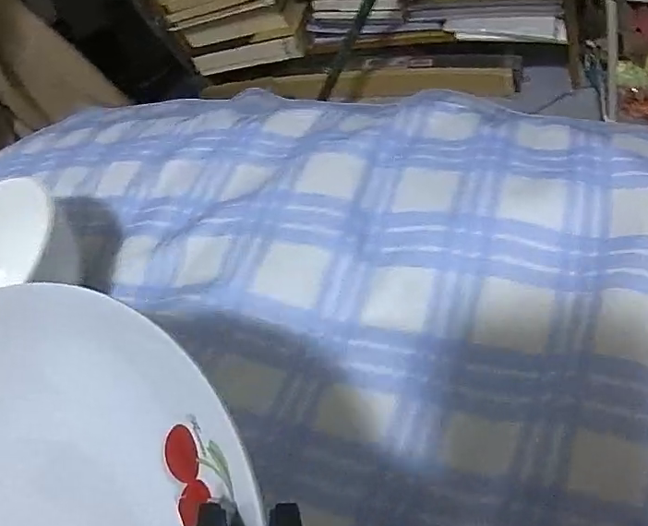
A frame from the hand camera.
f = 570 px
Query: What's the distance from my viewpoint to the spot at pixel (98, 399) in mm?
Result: 148
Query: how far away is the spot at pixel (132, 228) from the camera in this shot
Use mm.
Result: 312
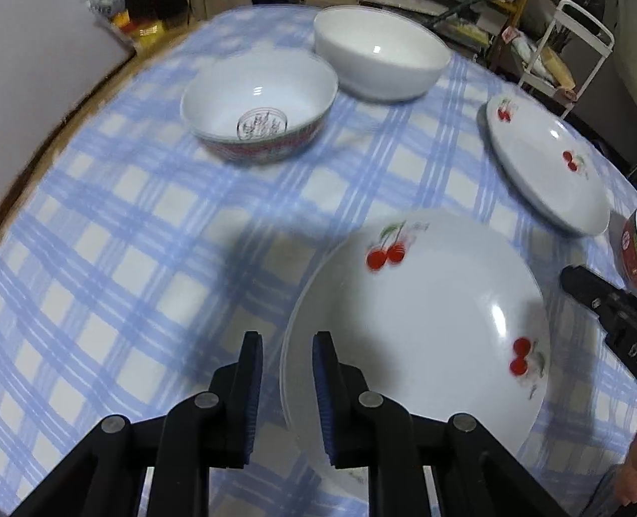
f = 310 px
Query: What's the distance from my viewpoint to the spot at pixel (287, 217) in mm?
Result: 211
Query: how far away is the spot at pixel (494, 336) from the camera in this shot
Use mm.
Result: 192
